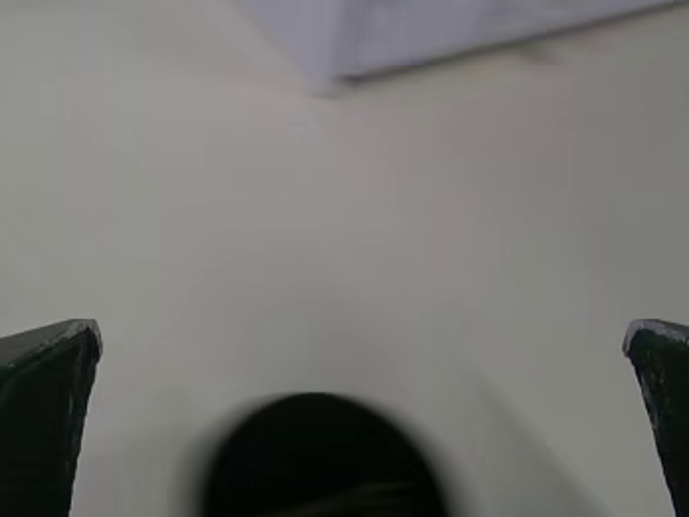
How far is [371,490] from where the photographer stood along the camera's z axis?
0.138m

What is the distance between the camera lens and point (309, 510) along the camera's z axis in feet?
0.436

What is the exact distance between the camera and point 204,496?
0.131 metres

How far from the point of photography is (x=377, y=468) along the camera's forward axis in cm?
14.1

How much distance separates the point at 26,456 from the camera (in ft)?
0.241

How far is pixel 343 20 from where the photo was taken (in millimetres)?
254

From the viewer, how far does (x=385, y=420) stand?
5.78 inches

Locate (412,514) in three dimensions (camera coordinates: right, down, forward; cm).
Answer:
(1.2, 4.5, 13.6)

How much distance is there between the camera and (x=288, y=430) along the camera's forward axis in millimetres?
143

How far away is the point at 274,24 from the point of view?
28.1cm
